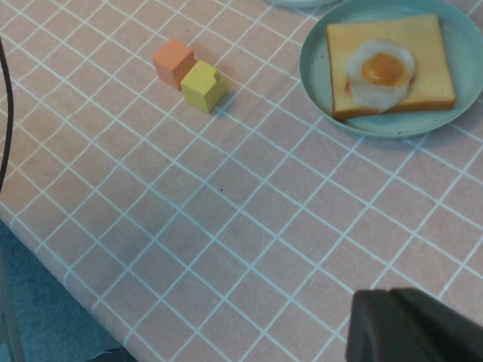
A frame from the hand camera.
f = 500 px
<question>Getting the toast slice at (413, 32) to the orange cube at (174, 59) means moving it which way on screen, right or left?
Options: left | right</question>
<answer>left</answer>
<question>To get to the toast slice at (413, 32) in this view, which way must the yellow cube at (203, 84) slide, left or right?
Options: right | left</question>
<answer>right</answer>
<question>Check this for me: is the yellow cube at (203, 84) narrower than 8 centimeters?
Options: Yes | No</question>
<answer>Yes</answer>
